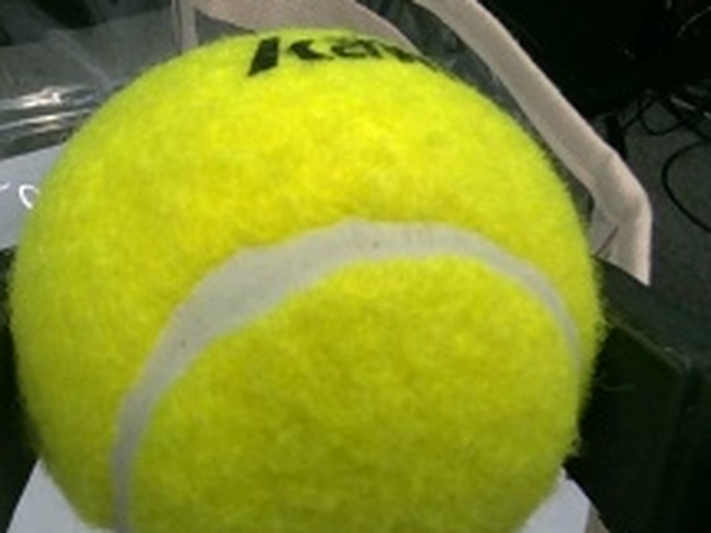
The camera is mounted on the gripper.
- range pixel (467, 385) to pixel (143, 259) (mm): 30
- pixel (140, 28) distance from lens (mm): 300
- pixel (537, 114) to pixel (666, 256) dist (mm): 1385
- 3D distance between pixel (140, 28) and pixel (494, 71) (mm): 169
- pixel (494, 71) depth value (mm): 205
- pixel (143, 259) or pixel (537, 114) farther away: pixel (537, 114)
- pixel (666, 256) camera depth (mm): 1472
